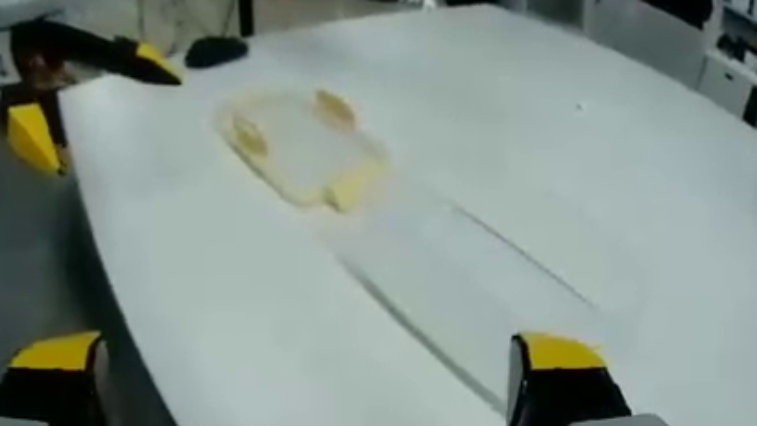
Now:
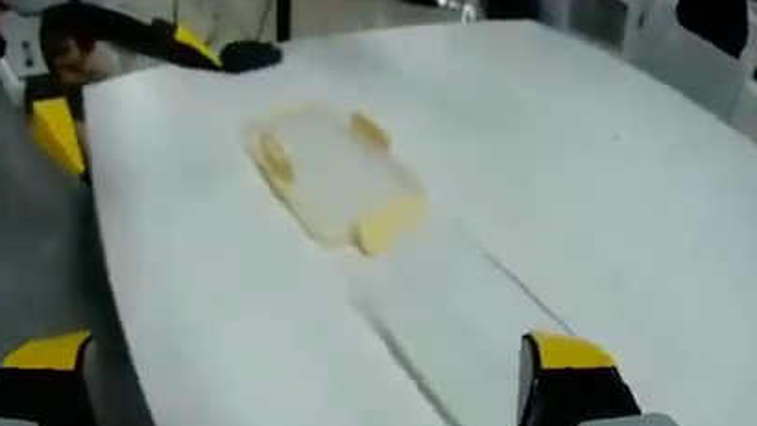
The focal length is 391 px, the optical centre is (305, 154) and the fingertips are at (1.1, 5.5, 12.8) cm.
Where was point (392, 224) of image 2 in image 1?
[363, 185]
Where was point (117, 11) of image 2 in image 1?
[81, 29]
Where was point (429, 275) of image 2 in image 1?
[402, 227]
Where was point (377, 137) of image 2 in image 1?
[343, 112]
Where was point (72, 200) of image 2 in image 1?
[52, 194]
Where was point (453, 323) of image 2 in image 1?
[430, 268]
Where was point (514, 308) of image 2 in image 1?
[490, 255]
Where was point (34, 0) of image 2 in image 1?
[4, 16]
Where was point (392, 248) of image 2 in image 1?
[364, 205]
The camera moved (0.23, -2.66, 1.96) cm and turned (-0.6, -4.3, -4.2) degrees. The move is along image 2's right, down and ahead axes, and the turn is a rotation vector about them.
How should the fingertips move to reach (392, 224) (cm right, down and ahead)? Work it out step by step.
In image 1: (363, 185)
Lens distortion: small
Without the rotation = (363, 185) rotated by (0.6, 4.3, 4.2) degrees = (391, 187)
Disparity in y = 187 - 224 = -37 px
Pixels from centre = 187 - 154 = 33 px
Depth = (focal length * move down - pixels from centre * move ahead) / disparity = (391 * (-2.66) - 33 * 1.96) / (-37) = (-1040.06 - 64.68) / (-37) = -1104.74 / (-37) = 29.9 cm
Right of the camera ~ 6.8 cm
Down from the camera ~ 5.4 cm
Offset = (right, down, depth) - fingertips = (6.8, 5.4, 29.9) - (1.1, 5.5, 12.8) = (5.7, -0.1, 17.1) cm
Between the fingers? no
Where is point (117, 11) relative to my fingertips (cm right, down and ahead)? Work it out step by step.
In image 1: (81, 29)
Lens distortion: too large to triangulate
Estimated depth ~ 26.1 cm
Right of the camera ~ -14.4 cm
Down from the camera ~ -11.0 cm
Offset = (right, down, depth) - fingertips = (-14.4, -11.0, 26.1) - (1.1, 5.5, 12.8) = (-15.5, -16.5, 13.3) cm
Between the fingers? no
